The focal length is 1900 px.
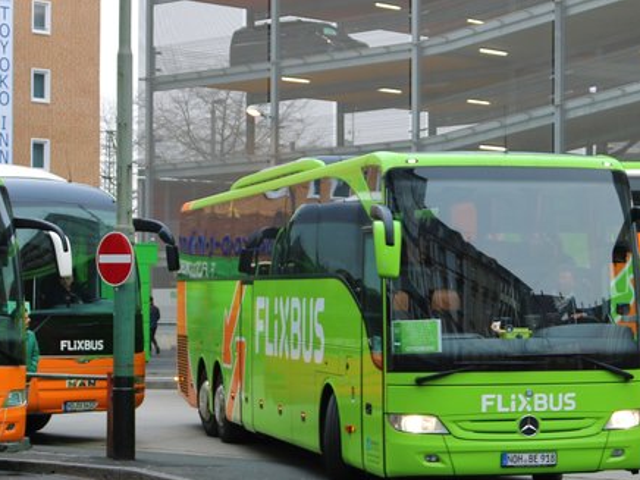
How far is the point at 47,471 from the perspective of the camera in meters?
22.3

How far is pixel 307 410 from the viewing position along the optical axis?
68.1 feet

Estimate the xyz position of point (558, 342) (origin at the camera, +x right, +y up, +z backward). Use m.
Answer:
(2.25, -0.97, -17.77)

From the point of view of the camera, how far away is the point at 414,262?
17.8 m

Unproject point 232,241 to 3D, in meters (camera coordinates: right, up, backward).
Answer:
(-1.17, -0.02, -25.80)

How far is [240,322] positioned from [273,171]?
200cm

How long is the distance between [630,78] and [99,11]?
3083cm

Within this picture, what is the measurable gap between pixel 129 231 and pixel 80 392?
185 inches

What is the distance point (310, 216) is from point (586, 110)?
91.8 feet

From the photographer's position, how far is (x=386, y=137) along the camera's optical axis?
56.2 meters

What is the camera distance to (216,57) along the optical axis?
6040cm

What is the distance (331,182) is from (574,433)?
4.31m

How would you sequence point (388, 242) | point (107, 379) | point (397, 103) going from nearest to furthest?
1. point (388, 242)
2. point (107, 379)
3. point (397, 103)

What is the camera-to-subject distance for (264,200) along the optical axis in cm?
2397

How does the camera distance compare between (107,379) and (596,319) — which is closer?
(596,319)

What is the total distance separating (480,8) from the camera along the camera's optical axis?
177ft

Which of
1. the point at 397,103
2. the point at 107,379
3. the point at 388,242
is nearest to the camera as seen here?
the point at 388,242

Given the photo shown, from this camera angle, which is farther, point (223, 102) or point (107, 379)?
point (223, 102)

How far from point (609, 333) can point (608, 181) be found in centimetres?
155

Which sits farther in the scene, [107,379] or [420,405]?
[107,379]

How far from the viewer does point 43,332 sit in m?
26.6

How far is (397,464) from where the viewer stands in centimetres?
1773

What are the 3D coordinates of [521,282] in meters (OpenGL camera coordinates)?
(1.91, -0.40, -17.85)
